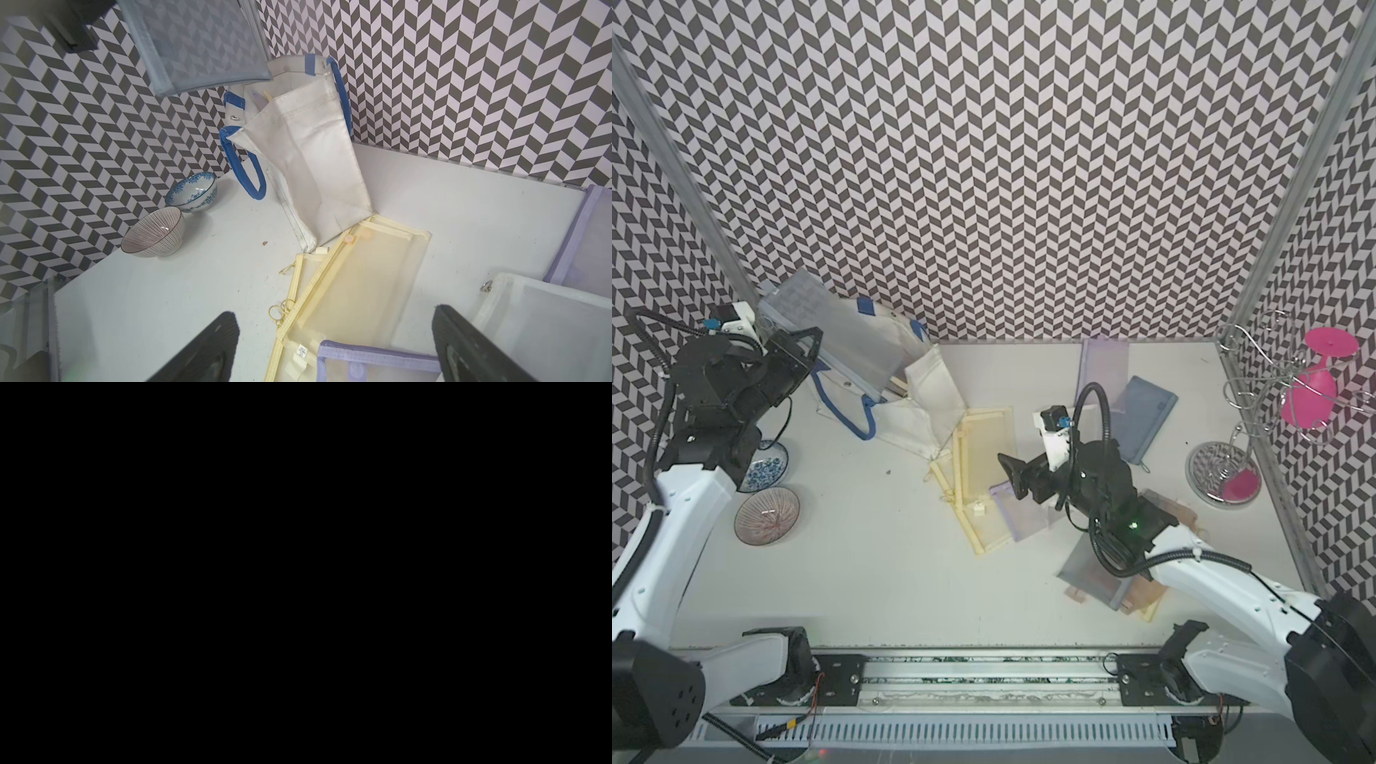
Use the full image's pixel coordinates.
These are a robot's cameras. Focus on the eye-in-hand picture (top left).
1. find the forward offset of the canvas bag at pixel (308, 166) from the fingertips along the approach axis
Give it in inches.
9.6
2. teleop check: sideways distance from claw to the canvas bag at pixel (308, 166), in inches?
0.9 to the left
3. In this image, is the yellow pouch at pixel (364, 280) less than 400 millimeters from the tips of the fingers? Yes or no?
Yes.
